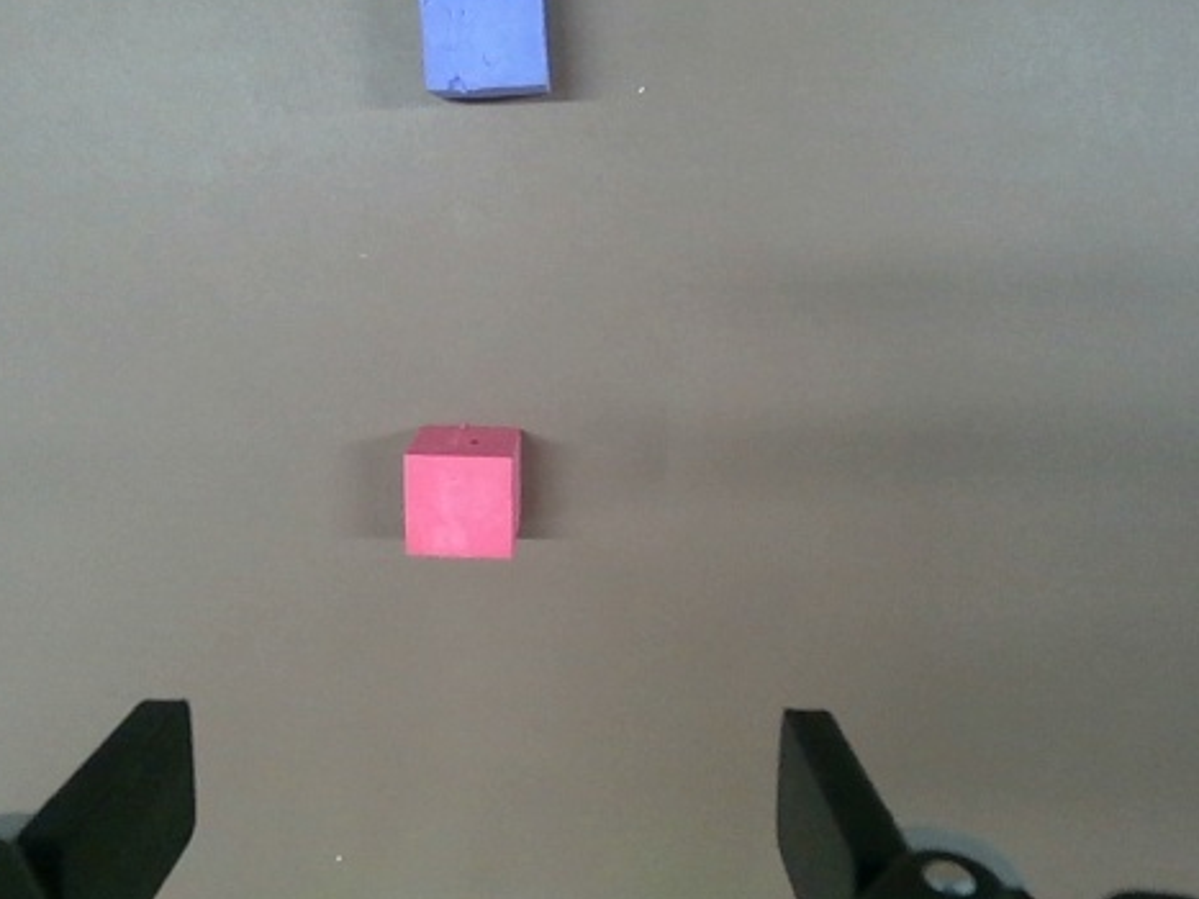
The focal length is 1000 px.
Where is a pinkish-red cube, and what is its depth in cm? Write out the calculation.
Location: (463, 494)
Edge pixels: (463, 425), (463, 558)
Apparent span = 558 - 425 = 133 px
Physical span: about 7.8 cm
Distance = focal length * physical span / apparent span = 1000 * 7.8 / 133 = 58.6 cm
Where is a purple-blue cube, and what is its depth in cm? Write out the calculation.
Location: (489, 29)
Edge pixels: (422, 35), (548, 27)
Apparent span = sqrt((548 - 422)^2 + (35 - 27)^2) = 126 px
Physical span: about 6.2 cm
Distance = focal length * physical span / apparent span = 1000 * 6.2 / 126 = 49.2 cm
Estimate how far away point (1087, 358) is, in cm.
57.3
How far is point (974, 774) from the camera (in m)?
0.634
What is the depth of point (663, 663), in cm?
62.5
